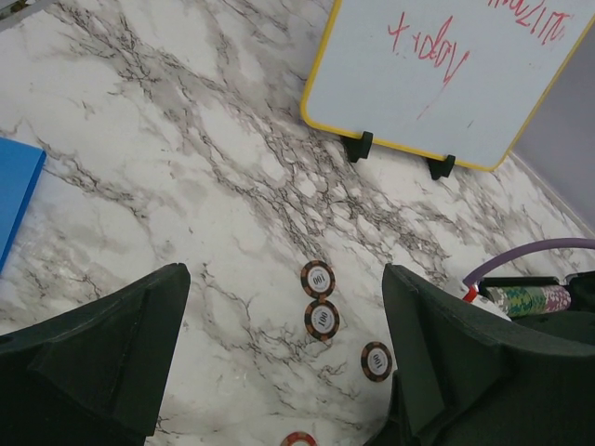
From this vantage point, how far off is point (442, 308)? around 9 cm
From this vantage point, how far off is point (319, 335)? around 35 cm
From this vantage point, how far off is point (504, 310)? around 44 cm
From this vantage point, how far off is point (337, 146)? around 45 cm
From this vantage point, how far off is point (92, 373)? around 8 cm
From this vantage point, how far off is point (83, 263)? around 28 cm
